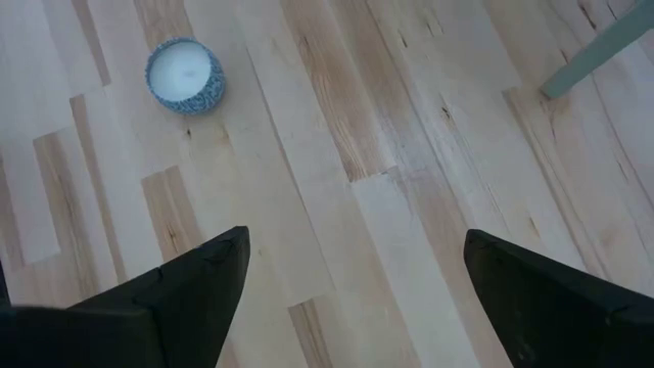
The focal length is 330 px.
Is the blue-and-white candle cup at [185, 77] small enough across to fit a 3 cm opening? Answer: Nope.
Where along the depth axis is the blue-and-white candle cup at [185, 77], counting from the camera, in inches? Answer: Around 11.0 in.
